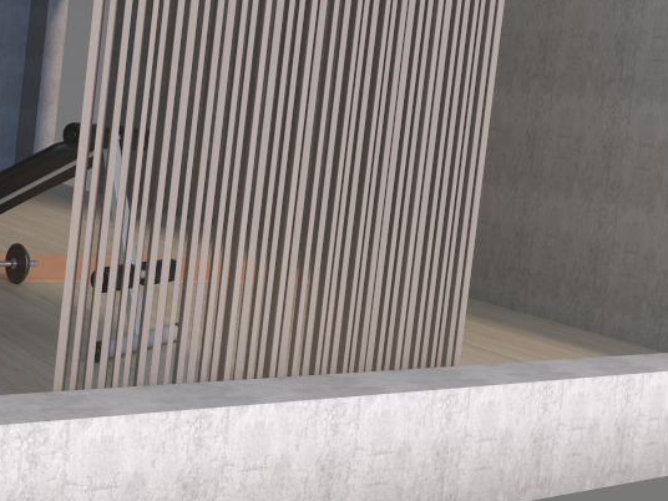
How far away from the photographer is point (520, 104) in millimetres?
5641

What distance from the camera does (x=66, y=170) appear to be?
12.9 feet

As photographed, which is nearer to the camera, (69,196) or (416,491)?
(416,491)

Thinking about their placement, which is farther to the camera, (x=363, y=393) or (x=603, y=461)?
(x=603, y=461)

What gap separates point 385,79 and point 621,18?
9.48 ft

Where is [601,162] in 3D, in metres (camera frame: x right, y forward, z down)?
(1.28, 5.21, -0.42)

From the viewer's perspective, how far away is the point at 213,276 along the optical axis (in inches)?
95.2

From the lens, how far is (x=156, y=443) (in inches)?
85.0

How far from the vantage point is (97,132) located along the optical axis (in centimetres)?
221

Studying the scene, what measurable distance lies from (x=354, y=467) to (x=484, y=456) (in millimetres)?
402

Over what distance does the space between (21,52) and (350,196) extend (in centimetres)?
916

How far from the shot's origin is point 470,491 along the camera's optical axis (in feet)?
8.85

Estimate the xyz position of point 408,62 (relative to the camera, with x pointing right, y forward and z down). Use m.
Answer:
(0.18, 2.64, -0.45)

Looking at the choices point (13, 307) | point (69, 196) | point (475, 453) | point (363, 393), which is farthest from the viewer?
point (69, 196)

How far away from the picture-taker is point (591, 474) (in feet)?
9.74

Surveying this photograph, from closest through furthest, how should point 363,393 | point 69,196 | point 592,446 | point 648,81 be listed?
1. point 363,393
2. point 592,446
3. point 648,81
4. point 69,196

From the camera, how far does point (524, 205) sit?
5.61 meters

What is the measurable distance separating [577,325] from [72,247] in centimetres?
355

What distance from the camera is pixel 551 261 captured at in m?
5.46

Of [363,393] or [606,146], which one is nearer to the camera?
[363,393]

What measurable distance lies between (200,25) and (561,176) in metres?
3.84

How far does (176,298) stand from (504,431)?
0.91 meters

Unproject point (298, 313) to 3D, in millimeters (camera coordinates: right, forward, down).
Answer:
(-81, 2571, 144)
